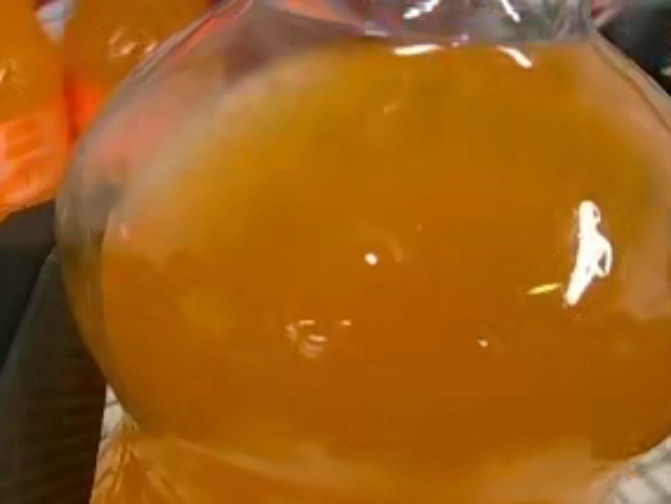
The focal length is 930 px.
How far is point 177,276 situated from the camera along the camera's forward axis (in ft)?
0.222

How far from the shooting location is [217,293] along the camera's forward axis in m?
0.067

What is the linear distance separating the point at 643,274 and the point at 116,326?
3.9cm

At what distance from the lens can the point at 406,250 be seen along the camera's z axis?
67 mm

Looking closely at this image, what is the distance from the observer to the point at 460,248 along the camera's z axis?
6.7cm

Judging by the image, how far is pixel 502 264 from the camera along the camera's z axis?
0.067 meters

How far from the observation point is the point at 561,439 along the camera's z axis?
71 mm

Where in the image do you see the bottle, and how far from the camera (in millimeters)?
(408, 272), 67 millimeters

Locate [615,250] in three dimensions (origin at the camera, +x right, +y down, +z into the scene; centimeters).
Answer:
(2.0, 0.0, 6.9)

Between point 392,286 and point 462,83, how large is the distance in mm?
16

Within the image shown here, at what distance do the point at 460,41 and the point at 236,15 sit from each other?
0.062 feet

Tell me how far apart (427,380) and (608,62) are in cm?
3.1

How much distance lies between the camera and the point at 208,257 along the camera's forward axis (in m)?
0.067

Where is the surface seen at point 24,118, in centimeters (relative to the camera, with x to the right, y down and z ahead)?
(-10.5, -4.5, 30.6)

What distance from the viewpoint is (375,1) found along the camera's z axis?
0.224 ft
